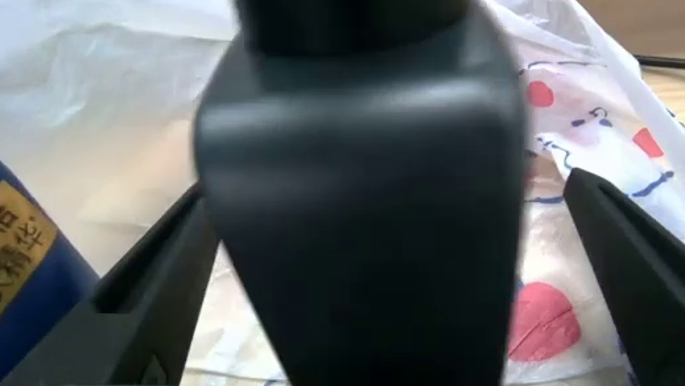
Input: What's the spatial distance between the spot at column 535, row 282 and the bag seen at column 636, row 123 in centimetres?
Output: 5.2
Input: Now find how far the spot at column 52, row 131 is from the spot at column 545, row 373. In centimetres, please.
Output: 18.6
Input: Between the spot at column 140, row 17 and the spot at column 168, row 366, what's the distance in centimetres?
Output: 13.7
